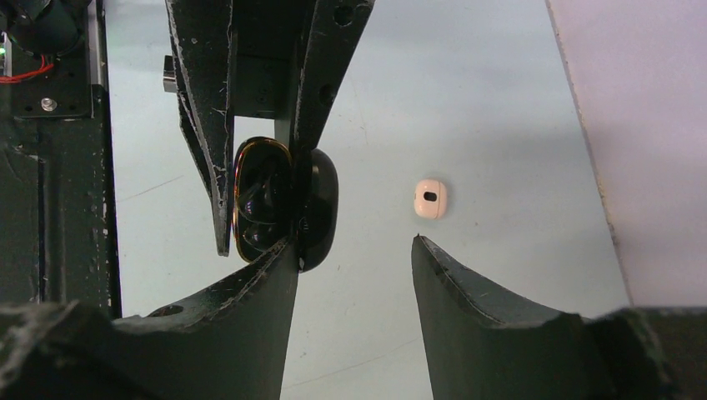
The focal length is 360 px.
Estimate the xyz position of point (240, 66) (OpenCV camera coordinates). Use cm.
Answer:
(-5.4, -6.3, 16.5)

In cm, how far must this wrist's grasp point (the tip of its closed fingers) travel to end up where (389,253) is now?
33.2

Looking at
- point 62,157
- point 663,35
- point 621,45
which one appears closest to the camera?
point 62,157

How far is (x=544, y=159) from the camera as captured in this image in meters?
0.58

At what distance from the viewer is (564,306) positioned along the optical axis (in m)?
0.53

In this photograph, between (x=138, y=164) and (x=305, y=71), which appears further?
(x=138, y=164)

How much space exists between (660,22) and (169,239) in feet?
2.35

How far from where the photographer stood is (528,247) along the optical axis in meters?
0.54

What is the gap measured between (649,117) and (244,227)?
0.63m

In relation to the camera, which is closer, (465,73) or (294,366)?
(294,366)

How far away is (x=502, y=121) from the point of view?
0.57 metres

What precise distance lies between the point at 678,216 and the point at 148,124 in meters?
0.72

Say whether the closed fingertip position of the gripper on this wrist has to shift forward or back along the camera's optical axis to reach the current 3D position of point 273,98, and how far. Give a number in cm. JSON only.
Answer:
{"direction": "forward", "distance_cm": 4.1}

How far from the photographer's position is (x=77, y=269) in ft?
1.23

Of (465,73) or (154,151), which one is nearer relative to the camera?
(154,151)

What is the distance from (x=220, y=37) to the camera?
12.7 cm

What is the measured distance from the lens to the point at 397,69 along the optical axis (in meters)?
0.54

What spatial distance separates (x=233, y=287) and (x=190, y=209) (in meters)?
0.37

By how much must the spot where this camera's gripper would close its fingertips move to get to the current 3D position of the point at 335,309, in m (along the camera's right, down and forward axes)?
(-0.025, 0.116, 0.292)

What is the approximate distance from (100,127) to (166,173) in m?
0.09

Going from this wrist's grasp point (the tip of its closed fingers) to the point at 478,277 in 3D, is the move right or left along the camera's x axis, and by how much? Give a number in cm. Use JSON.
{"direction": "right", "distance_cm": 3.4}

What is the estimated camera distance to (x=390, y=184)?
1.625 feet

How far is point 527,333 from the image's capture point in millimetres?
49

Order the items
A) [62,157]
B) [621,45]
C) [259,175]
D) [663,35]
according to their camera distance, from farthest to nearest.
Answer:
[621,45], [663,35], [62,157], [259,175]

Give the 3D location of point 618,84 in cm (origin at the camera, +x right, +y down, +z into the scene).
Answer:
(41.8, -18.7, 56.6)

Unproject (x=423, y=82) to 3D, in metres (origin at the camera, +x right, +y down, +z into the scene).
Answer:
(0.101, -0.180, 0.544)

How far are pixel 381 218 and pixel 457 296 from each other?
39.7cm
